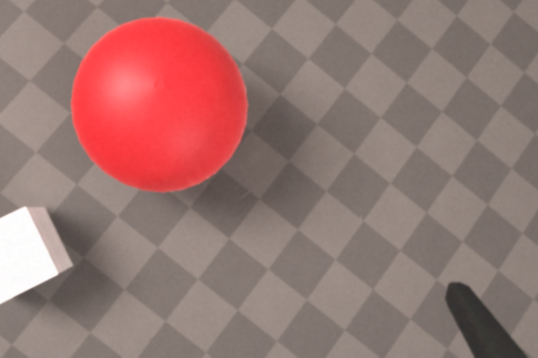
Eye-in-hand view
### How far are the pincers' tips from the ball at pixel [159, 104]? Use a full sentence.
The gap from the gripper tips to the ball at pixel [159, 104] is around 8.8 centimeters.

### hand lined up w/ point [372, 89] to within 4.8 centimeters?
no

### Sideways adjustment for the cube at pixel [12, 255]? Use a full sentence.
The horizontal offset in the image from the tool tip to the cube at pixel [12, 255] is 8.8 centimeters to the left.

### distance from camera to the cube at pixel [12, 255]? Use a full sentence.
The cube at pixel [12, 255] has a depth from the camera of 20.6 centimeters.

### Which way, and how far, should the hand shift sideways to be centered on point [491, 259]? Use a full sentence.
The side-to-side move that centers the gripper on point [491, 259] is 14.2 centimeters to the right.

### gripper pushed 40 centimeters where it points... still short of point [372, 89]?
no

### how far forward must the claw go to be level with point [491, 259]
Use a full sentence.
For the fingertips to be even with point [491, 259], the arm must advance 13.4 centimeters.

